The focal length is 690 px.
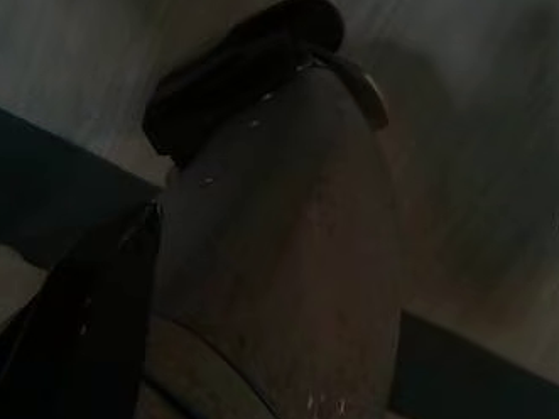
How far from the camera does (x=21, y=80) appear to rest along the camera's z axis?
60.5 centimetres

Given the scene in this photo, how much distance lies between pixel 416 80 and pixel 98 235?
48.4 cm

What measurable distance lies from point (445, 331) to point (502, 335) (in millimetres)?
55

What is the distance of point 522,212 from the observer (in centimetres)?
57.6

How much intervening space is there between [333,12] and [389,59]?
6.0 centimetres

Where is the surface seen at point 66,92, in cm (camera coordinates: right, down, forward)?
(-18.8, -10.4, 60.4)

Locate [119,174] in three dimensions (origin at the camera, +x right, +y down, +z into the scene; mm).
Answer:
(-148, -33, 638)

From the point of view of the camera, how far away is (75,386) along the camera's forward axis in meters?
0.077

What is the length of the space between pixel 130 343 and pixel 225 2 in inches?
19.62

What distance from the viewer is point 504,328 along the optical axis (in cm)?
61.3

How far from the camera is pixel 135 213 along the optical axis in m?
0.107

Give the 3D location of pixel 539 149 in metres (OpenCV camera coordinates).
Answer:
(0.215, -0.049, 0.553)

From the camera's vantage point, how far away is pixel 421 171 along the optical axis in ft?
1.888

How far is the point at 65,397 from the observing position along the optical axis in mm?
75

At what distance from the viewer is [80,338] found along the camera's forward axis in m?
0.079

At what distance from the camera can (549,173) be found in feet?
1.834

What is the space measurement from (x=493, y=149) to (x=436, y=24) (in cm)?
11.5
